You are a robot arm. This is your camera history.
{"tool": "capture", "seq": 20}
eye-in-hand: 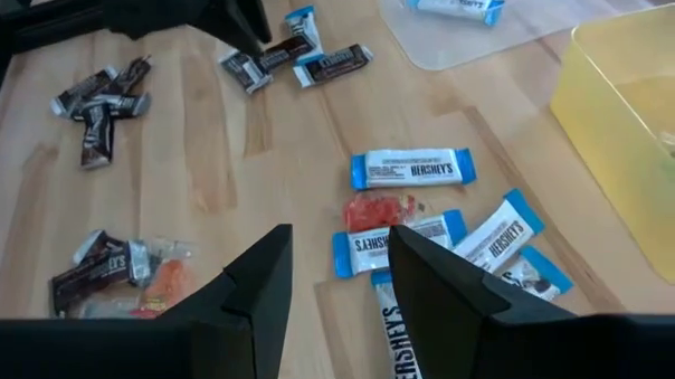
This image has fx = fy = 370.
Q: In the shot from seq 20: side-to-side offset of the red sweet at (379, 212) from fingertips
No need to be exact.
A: Just about 34 millimeters right.
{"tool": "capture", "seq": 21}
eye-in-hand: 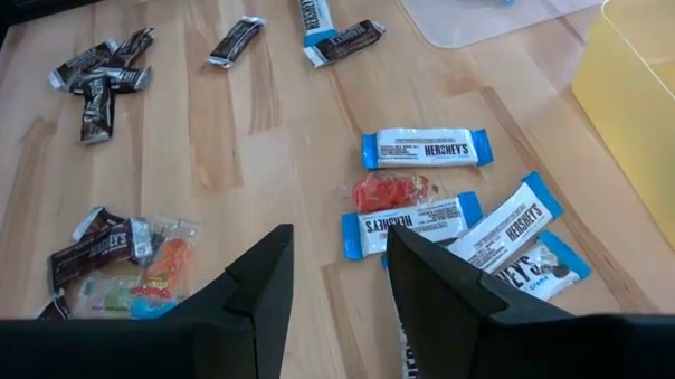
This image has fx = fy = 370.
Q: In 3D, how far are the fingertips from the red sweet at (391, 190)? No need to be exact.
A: The fingertips are 145 millimeters from the red sweet at (391, 190).
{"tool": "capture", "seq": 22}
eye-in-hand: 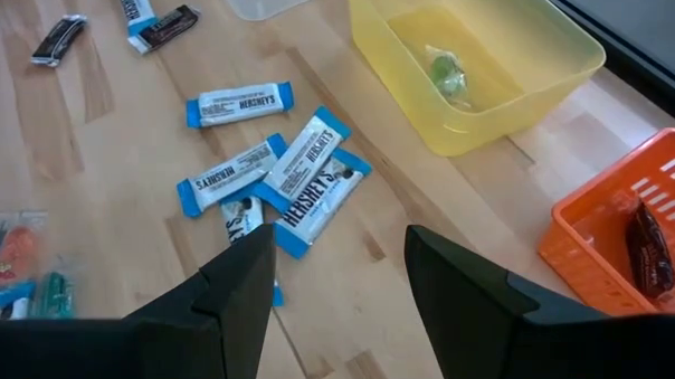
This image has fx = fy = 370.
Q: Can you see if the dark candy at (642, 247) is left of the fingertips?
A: no
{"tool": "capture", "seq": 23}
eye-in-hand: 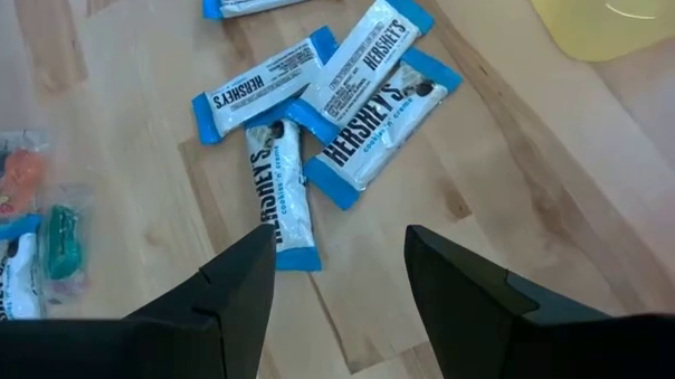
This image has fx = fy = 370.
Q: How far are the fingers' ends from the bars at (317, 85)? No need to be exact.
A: approx 111 millimeters
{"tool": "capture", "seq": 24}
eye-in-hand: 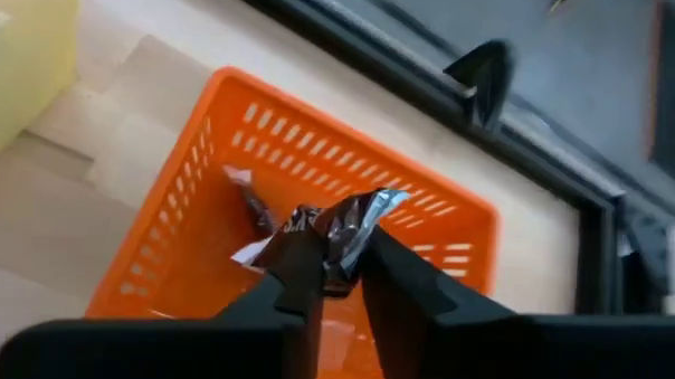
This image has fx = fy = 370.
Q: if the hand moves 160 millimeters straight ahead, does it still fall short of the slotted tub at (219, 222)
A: no
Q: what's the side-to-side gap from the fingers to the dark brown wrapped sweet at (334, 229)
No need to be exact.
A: I'd say 5 millimeters left.
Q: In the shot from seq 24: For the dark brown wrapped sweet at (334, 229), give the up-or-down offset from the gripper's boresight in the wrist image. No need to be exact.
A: It's 8 millimeters up.
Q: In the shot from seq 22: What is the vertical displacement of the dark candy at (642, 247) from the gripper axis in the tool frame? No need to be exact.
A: Approximately 66 millimeters down.
